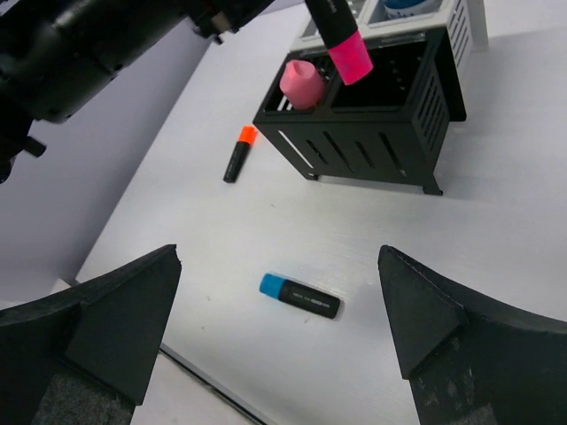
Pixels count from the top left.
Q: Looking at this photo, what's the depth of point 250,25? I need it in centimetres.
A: 80.3 centimetres
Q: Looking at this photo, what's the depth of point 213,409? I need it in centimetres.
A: 39.9 centimetres
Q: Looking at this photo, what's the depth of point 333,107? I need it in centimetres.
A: 33.6 centimetres
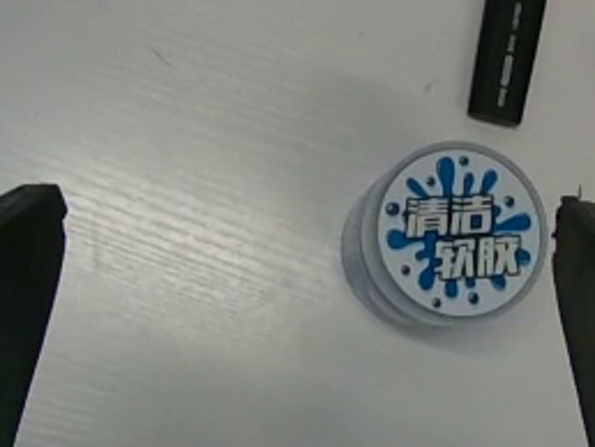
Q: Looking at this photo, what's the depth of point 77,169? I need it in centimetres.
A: 37.4 centimetres
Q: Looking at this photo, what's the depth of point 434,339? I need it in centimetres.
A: 37.8 centimetres
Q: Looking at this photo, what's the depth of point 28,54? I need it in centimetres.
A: 37.8 centimetres
